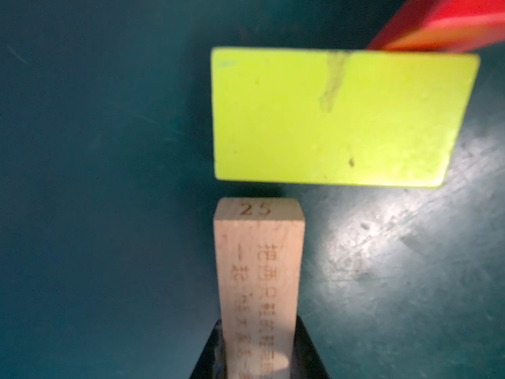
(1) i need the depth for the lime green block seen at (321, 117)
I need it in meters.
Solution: 0.056 meters.
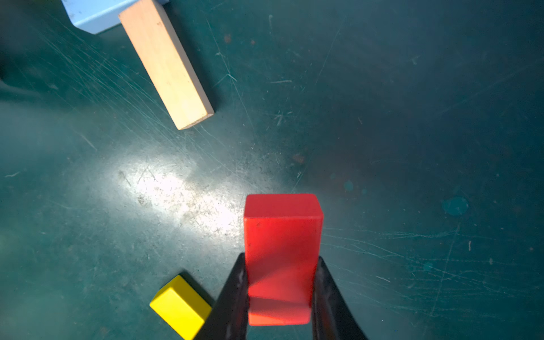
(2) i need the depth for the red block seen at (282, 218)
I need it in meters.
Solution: 0.071 meters.
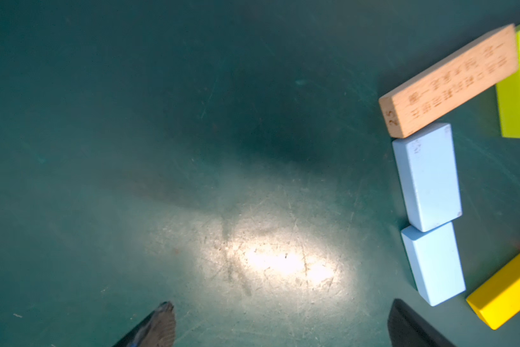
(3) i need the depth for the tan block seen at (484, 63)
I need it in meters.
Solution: 0.118 meters.
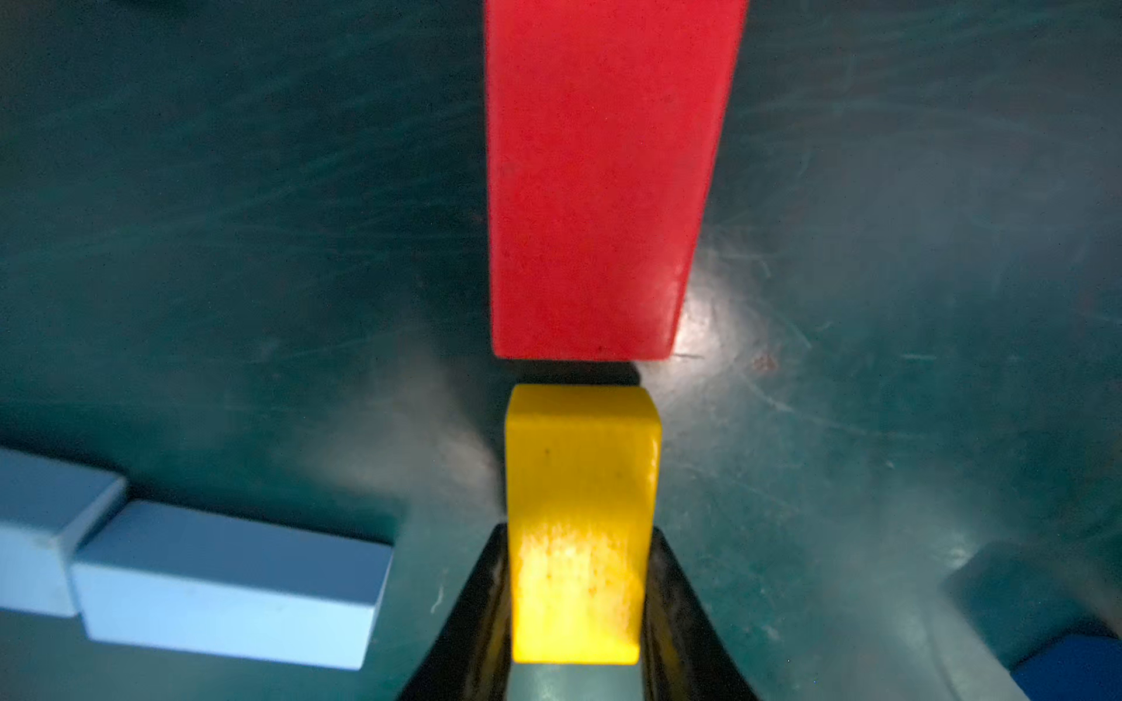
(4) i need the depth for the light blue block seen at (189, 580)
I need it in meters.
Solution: 0.087 meters.
